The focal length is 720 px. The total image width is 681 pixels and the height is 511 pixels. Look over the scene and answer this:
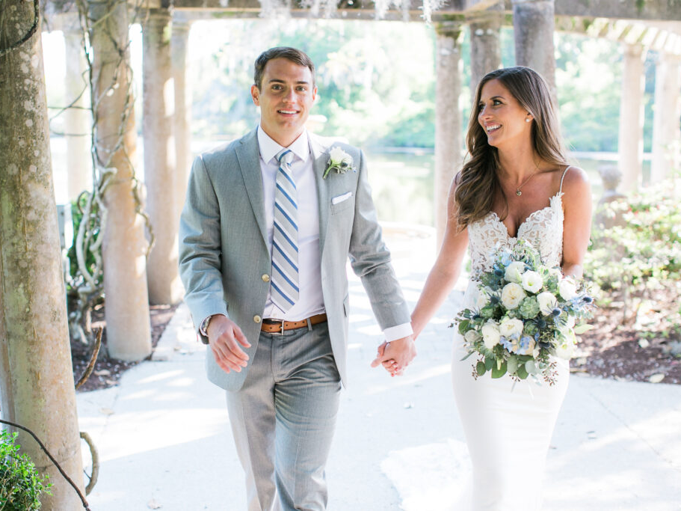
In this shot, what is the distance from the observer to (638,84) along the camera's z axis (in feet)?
48.0

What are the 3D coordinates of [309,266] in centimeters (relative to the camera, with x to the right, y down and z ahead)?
(-13, 5, 306)

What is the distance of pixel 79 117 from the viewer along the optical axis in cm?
1211

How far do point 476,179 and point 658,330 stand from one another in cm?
490

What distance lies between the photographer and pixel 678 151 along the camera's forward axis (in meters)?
8.41

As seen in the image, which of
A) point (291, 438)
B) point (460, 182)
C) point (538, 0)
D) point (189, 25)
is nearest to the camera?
point (291, 438)

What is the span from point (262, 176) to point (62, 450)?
154cm

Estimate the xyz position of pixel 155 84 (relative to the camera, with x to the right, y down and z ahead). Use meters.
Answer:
(-2.19, -2.03, 8.50)

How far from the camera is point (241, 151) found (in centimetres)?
308

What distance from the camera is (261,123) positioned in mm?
3150

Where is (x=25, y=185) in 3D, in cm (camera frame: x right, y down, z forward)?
(-131, -29, 299)

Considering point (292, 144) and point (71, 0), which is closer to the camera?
point (292, 144)

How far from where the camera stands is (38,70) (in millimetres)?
3005

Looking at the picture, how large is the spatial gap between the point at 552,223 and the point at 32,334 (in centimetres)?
239

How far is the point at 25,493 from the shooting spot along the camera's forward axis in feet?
9.69

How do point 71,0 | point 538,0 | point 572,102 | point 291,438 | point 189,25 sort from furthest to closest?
point 572,102 > point 189,25 > point 71,0 > point 538,0 > point 291,438

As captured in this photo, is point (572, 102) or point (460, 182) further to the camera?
point (572, 102)

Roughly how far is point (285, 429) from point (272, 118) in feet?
4.31

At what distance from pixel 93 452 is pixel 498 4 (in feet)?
23.9

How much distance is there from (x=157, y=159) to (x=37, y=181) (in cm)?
578

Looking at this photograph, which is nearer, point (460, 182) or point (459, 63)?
point (460, 182)

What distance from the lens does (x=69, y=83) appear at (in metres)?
12.1

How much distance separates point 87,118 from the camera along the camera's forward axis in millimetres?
12960
